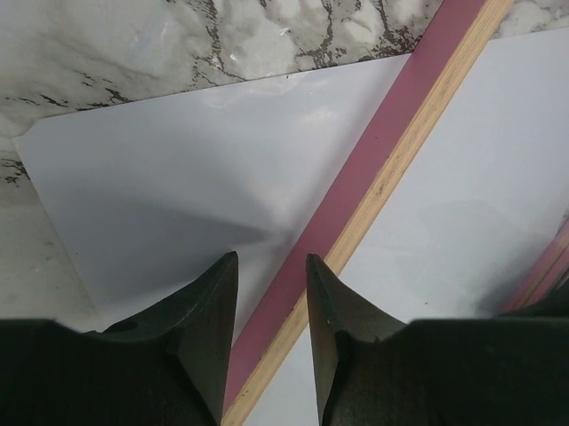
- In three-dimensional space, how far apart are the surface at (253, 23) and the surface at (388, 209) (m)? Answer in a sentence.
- A straight line from the surface at (253, 23) to the surface at (388, 209) would be 0.120 m long.
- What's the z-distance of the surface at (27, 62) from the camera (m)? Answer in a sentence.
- In camera coordinates, the surface at (27, 62) has a depth of 0.089 m.
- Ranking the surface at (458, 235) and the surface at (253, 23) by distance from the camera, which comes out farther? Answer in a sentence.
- Seen from the camera, of the surface at (458, 235) and the surface at (253, 23) the further one is the surface at (458, 235).
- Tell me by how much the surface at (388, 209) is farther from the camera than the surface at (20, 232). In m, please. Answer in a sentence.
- With the surface at (20, 232) set to zero depth, the surface at (388, 209) sits at 0.089 m.
